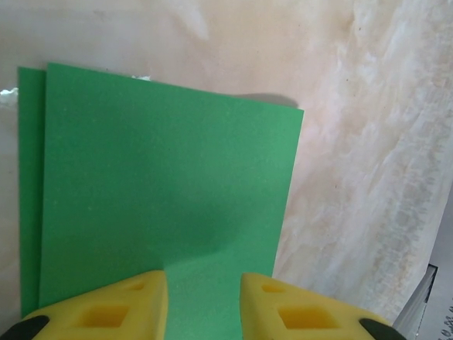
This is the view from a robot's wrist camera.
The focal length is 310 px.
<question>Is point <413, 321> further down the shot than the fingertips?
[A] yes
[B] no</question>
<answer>[A]</answer>
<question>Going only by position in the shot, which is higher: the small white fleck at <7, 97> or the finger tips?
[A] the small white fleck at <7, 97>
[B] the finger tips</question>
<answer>[A]</answer>
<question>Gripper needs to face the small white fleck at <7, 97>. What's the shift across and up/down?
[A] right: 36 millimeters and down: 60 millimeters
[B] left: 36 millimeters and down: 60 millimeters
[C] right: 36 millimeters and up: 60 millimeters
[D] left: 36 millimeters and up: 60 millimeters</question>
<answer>[D]</answer>
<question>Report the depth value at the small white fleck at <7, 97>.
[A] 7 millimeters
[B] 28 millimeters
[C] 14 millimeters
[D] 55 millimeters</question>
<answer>[D]</answer>
